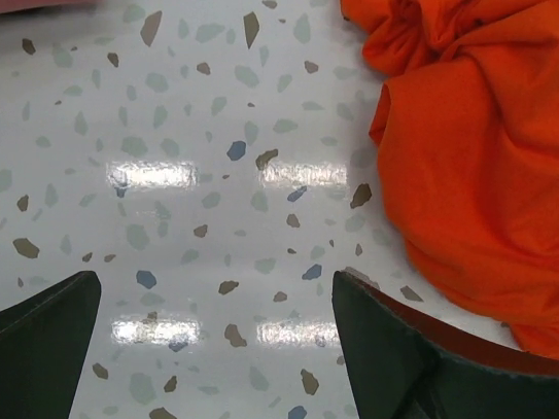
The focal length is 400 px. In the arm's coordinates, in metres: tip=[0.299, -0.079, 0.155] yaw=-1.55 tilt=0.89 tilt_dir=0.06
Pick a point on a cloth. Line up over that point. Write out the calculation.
Cloth: pixel (463, 132)
Going straight down, the gripper lands at: (231, 257)
Error right in the image ~ 0.137 m
Error up in the image ~ 0.077 m
Image right, in the arm's axes = (cos(yaw), sin(yaw)) = (cos(-1.55), sin(-1.55)) = (0.021, -1.000)
Image up, in the arm's axes = (-sin(yaw), cos(yaw)) = (1.000, 0.021)
Move = error right * image right + error up * image up = 0.137 * (0.021, -1.000) + 0.077 * (1.000, 0.021) = (0.080, -0.135) m
Goal = tip + move = (0.299, -0.079) + (0.080, -0.135) = (0.379, -0.214) m
Length of the move = sqrt(0.080**2 + (-0.135)**2) = 0.157 m
Lined up already (within 0.02 m)? 0.157 >= 0.02, so no
